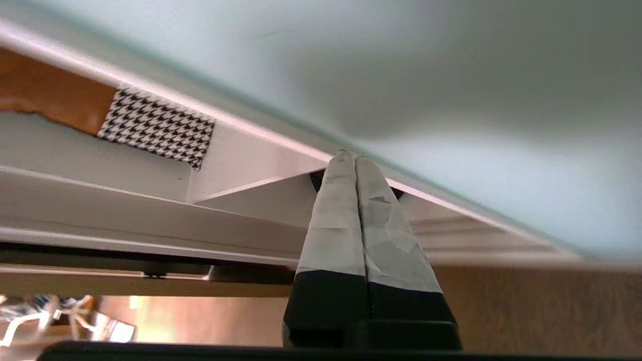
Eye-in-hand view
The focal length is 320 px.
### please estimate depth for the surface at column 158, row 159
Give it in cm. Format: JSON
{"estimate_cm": 77.9}

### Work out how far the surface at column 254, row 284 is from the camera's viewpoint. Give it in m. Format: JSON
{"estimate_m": 1.054}

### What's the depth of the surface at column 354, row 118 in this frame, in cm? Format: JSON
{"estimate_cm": 13.2}

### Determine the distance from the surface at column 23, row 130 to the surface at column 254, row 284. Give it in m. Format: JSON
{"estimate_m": 0.712}

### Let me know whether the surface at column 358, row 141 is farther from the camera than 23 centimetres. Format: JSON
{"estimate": false}

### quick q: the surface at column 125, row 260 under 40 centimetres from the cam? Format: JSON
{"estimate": false}

